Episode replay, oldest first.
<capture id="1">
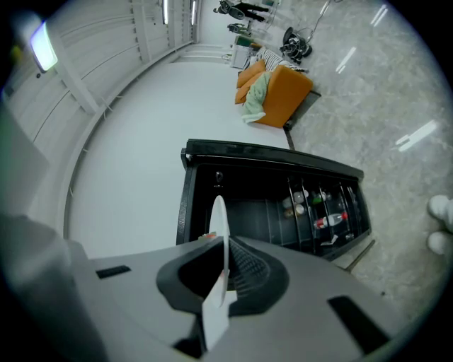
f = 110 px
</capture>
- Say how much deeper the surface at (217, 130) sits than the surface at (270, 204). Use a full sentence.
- The range offset of the surface at (217, 130) beyond the surface at (270, 204) is 16.7 inches.
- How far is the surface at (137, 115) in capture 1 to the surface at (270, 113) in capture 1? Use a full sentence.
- The distance separating the surface at (137, 115) in capture 1 and the surface at (270, 113) in capture 1 is roughly 62.7 inches.
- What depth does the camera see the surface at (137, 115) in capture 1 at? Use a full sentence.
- From the lens, the surface at (137, 115) in capture 1 is about 38.2 inches away.
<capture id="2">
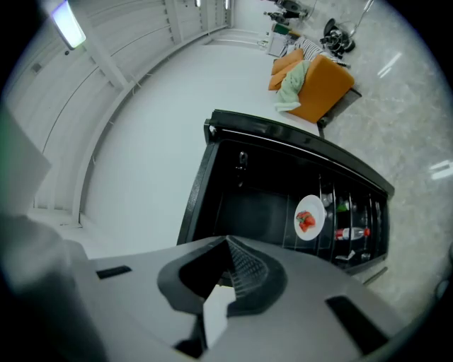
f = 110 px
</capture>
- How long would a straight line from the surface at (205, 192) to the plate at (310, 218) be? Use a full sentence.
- The distance of the surface at (205, 192) from the plate at (310, 218) is about 13.0 inches.
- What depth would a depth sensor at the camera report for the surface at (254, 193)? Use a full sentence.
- In this image, the depth of the surface at (254, 193) is roughly 21.5 inches.
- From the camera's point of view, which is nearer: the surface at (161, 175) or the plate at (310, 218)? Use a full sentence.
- Between the surface at (161, 175) and the plate at (310, 218), the one more in the foreground is the plate at (310, 218).
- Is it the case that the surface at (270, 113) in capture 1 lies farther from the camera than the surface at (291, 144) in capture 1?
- No
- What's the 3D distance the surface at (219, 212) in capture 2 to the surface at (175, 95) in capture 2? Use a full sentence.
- Taking depth into account, the surface at (219, 212) in capture 2 and the surface at (175, 95) in capture 2 are 54.9 inches apart.
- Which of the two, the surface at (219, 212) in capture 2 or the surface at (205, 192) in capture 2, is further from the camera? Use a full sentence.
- Checking the surface at (219, 212) in capture 2 against the surface at (205, 192) in capture 2, the farther from the camera turns out to be the surface at (219, 212) in capture 2.
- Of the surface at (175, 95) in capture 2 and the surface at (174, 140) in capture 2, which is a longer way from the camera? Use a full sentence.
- Out of the surface at (175, 95) in capture 2 and the surface at (174, 140) in capture 2, the one further from the camera is the surface at (175, 95) in capture 2.
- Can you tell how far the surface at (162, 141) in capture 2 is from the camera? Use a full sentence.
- From where the picture was taken, the surface at (162, 141) in capture 2 is about 33.4 inches away.
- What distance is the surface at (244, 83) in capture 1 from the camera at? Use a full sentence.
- The range from the camera to the surface at (244, 83) in capture 1 is 47.0 inches.
